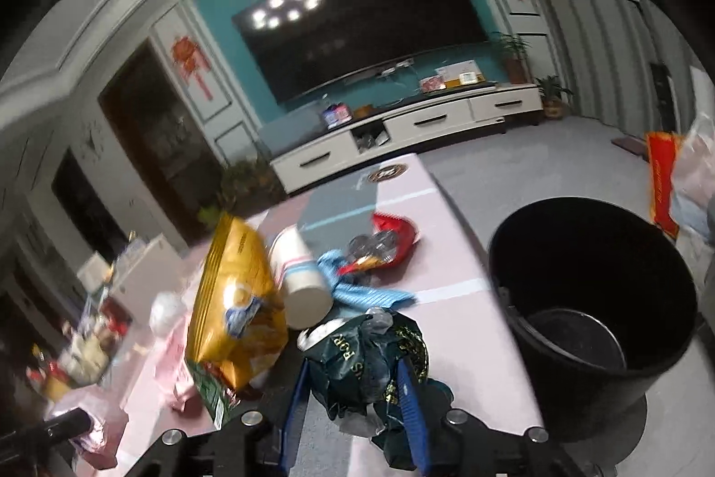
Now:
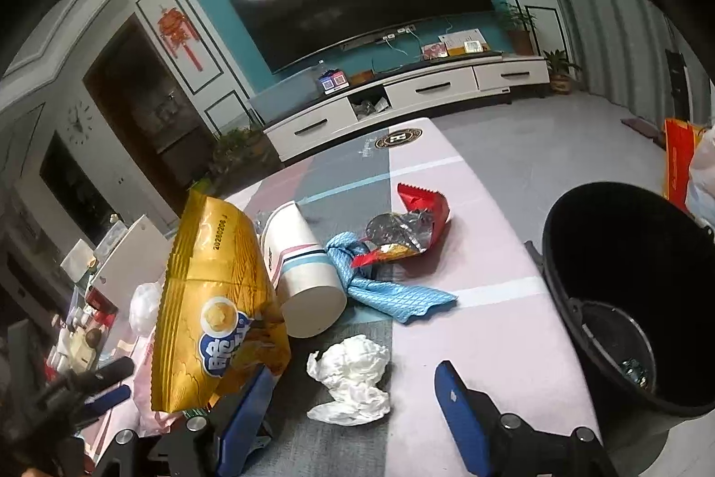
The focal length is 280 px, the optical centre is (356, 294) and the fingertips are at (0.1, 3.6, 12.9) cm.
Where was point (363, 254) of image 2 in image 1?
[346, 265]
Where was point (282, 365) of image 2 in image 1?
[280, 346]
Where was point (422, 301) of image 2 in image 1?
[388, 298]
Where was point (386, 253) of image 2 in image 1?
[361, 264]
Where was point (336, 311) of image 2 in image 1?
[325, 309]
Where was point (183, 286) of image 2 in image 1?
[215, 278]
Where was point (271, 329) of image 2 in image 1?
[274, 314]
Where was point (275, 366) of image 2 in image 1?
[275, 347]
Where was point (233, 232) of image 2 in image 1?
[251, 245]
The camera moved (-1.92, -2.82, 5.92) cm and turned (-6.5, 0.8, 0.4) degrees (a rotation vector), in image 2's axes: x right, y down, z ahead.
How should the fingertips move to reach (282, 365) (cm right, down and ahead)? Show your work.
In image 1: (280, 346)
Lens distortion: small
Without the rotation = (280, 346) rotated by (6.5, -0.8, -0.4) degrees = (277, 314)
Shift in y = 314 − 365 = -51 px
Pixels from centre = 314 − 294 = 20 px
Depth = (focal length × move down − pixels from centre × move ahead) ÷ shift = (280 × (-2.82) − 20 × 5.92) ÷ (-51) = (-789.6 − 118.4) ÷ (-51) = -908 ÷ (-51) = 17.8 cm
Right of the camera ≈ -5.0 cm
Down from the camera ≈ 4.7 cm
Offset = (right, down, depth) − fingertips = (-5.0, 4.7, 17.8) − (0.1, 3.6, 12.9) = (-5.1, 1.1, 4.9) cm
If I closed now, would that point be between the fingertips? no
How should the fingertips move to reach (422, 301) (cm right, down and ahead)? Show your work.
In image 1: (388, 298)
Lens distortion: small
Without the rotation = (388, 298) rotated by (6.5, -0.8, -0.4) degrees = (384, 266)
Shift in x = 384 − 422 = -38 px
Pixels from centre = 384 − 356 = 28 px
Depth = (focal length × move right − pixels from centre × move ahead) ÷ shift = (280 × (-1.92) − 28 × 5.92) ÷ (-38) = (-537.6 − 165.76) ÷ (-38) = -703.36 ÷ (-38) = 18.5 cm
Right of the camera = (x − centre x) × depth ÷ focal length = (422 − 356) × 18.5 ÷ 280 = 4.4 cm
Down from the camera = (y − centre y) × depth ÷ focal length = (301 − 294) × 18.5 ÷ 280 = 0.5 cm
Offset = (right, down, depth) − fingertips = (4.4, 0.5, 18.5) − (0.1, 3.6, 12.9) = (4.3, -3.1, 5.6) cm
If I closed now, would that point be between the fingertips? no
